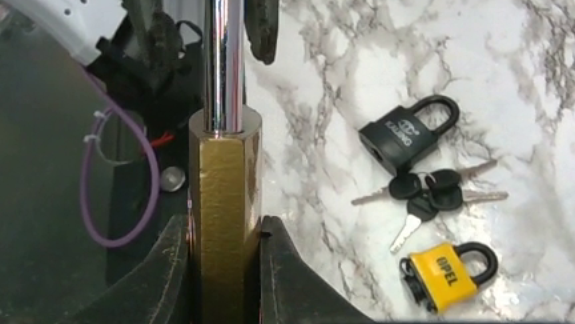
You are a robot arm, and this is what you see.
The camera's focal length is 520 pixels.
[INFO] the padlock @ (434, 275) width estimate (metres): 0.043
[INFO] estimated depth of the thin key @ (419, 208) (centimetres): 44.9
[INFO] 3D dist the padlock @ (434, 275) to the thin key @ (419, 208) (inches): 2.8
